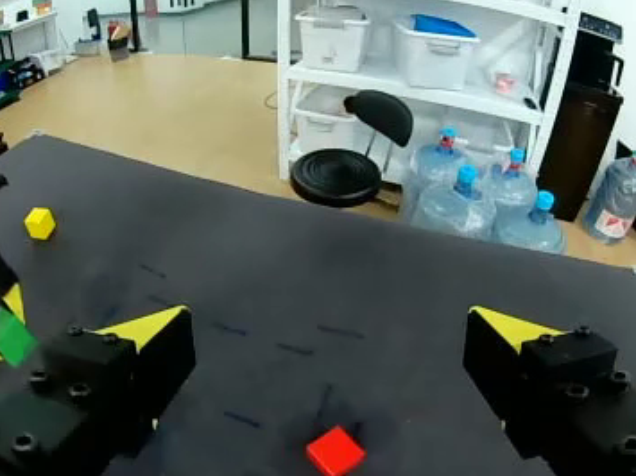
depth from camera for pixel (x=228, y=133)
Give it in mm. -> I'd estimate 2221 millimeters.
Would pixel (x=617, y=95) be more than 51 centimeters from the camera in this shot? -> Yes.
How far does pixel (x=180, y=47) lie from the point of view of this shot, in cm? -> It's 344.1 centimeters away.
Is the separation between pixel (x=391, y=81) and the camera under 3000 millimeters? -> Yes.
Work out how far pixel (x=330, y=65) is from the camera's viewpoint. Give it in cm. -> About 143.9 centimeters.
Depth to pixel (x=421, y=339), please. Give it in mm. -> 354 millimeters from the camera.
